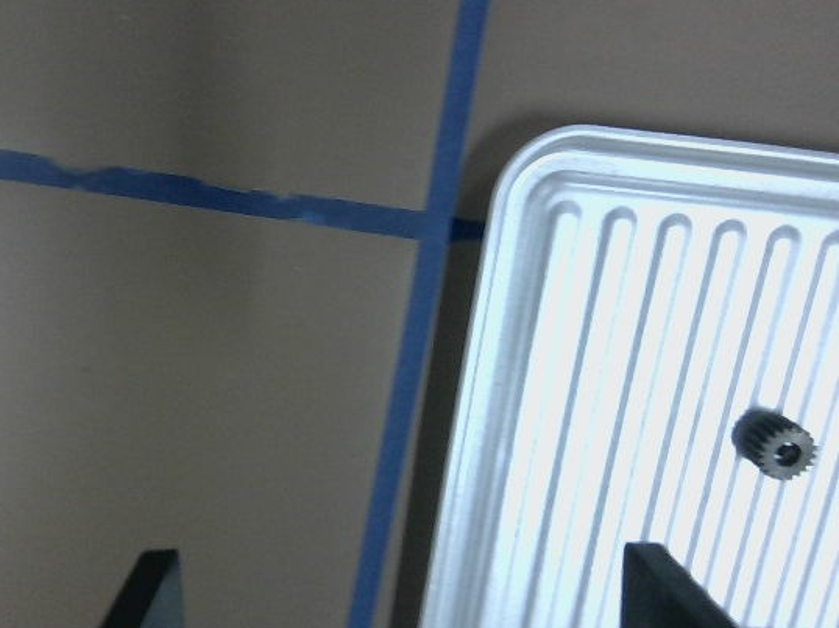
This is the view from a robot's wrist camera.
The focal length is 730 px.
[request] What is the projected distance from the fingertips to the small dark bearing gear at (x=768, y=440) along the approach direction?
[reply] Looks like 4.0 inches.
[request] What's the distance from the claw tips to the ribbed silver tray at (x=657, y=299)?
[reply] Close to 6.0 inches.
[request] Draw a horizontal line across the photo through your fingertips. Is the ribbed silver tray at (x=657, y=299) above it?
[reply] Yes.
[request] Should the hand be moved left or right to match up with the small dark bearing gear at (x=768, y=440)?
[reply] That's right.
